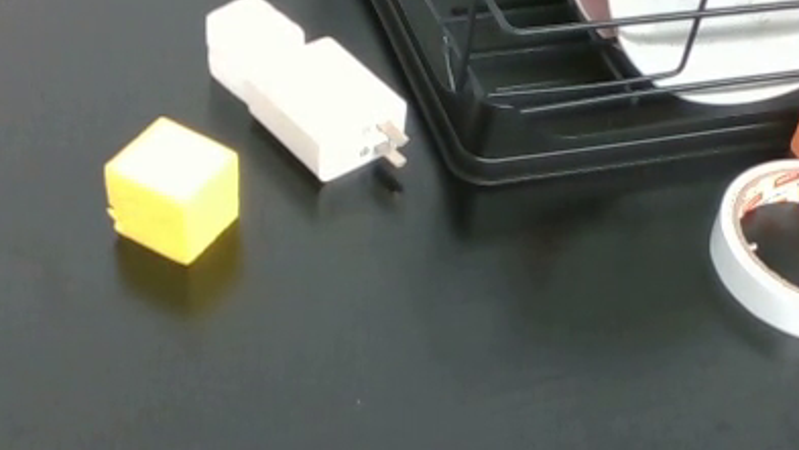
**If you sort the tape roll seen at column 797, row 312 and the yellow cube seen at column 173, row 180 by x ascending, which is at index 0, the tape roll or the yellow cube seen at column 173, row 180?**
the yellow cube

**If an object at the centre and the tape roll were listed from left to right, would the tape roll be listed before or after the centre object?**
after

**Viewing this photo on a small screen that starts at the top and scrolls down, which of the tape roll or the yellow cube seen at column 173, row 180 comes into view first?**
the yellow cube

